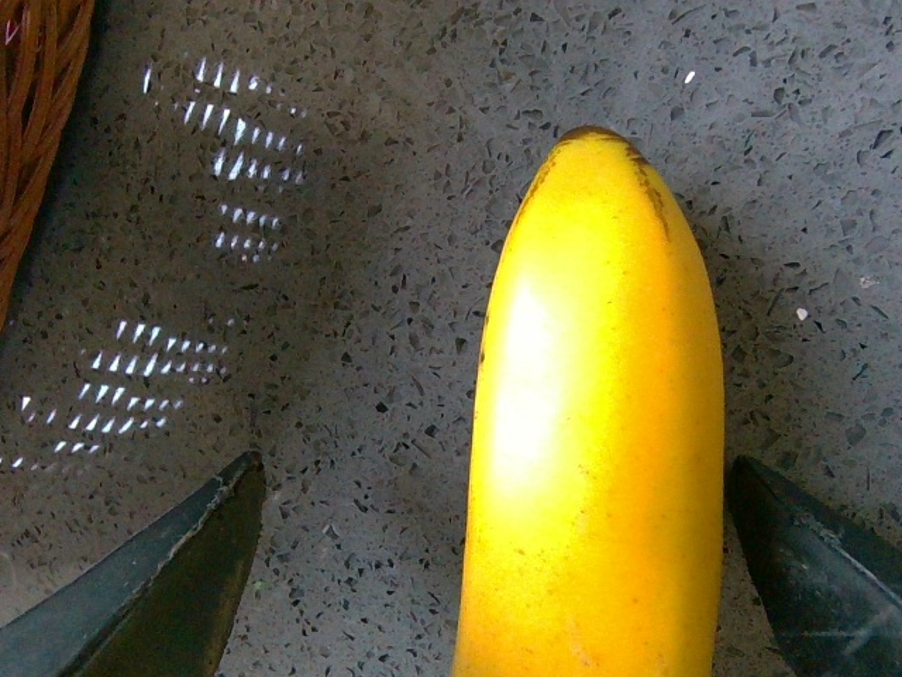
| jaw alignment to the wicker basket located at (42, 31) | Left 9.3 cm and up 6.8 cm. |
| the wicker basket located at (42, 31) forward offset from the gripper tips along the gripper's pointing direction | 5.8 cm. |
